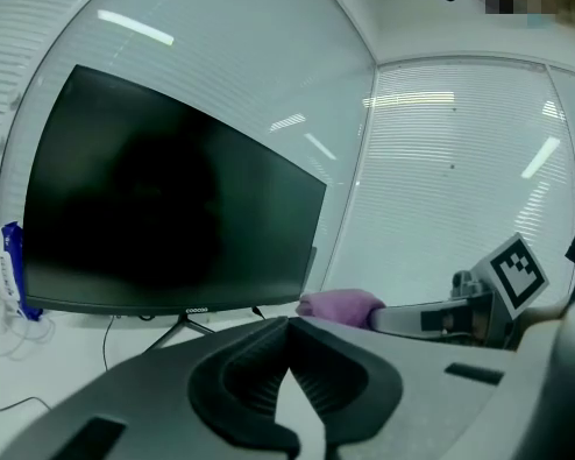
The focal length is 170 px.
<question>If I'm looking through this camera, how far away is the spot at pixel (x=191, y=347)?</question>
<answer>6.2 cm.</answer>
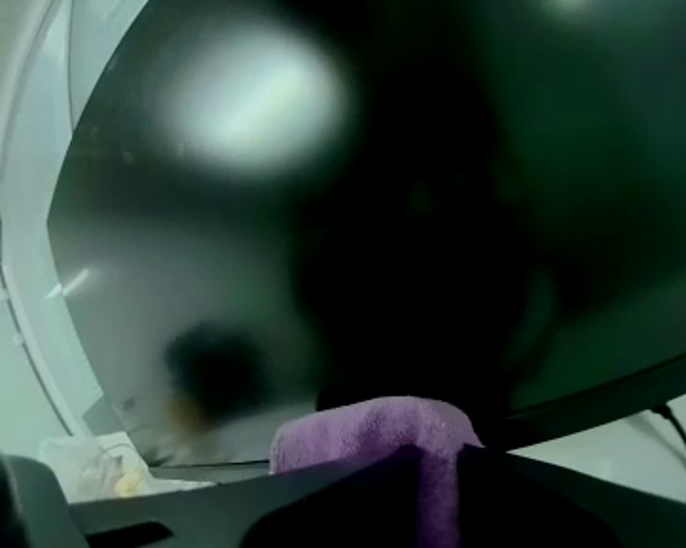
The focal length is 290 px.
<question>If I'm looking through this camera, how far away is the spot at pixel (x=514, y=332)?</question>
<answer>8.8 cm.</answer>
